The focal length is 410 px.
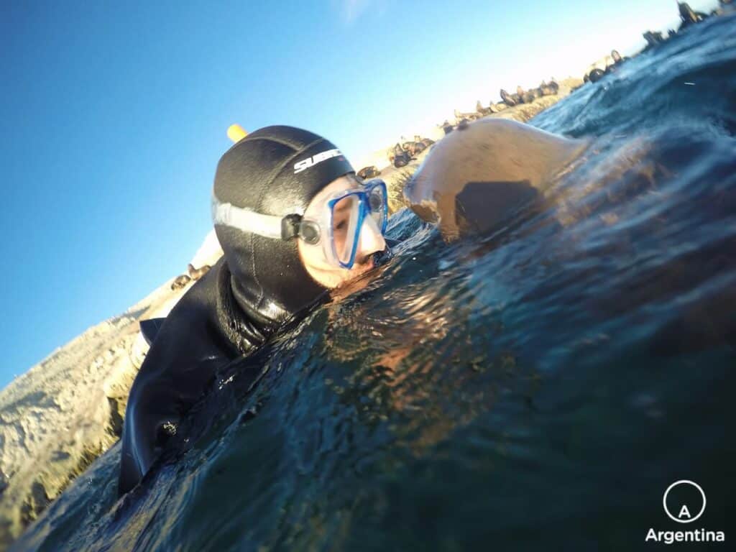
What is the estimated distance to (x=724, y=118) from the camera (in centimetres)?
297

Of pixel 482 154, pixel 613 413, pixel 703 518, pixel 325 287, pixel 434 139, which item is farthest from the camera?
pixel 434 139

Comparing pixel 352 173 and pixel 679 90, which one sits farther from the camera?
pixel 679 90

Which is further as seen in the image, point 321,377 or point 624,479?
point 321,377

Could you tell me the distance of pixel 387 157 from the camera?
2695cm

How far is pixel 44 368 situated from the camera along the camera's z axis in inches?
1243

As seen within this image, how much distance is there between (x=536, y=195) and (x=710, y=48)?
16.6 ft

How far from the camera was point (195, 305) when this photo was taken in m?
3.55

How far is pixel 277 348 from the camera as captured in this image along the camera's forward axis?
2910mm

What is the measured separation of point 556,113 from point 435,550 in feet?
37.7

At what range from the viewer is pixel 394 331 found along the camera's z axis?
2.03 meters

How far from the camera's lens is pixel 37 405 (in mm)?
14438

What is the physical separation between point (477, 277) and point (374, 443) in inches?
42.9

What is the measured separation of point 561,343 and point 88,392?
552 inches

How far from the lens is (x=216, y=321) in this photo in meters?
3.49

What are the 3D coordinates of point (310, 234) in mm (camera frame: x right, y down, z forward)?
(-443, -321, 3150)

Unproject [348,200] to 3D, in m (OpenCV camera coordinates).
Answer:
(-0.16, -0.64, 3.41)

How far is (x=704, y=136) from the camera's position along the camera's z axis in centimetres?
231

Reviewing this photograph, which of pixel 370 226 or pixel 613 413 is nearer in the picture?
pixel 613 413

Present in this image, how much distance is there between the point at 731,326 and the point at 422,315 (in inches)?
47.0

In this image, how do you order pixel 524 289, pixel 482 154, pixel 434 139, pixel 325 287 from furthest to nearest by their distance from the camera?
pixel 434 139, pixel 325 287, pixel 482 154, pixel 524 289

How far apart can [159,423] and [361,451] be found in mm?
1915

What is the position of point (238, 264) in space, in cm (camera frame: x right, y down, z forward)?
(-109, -10, 342)
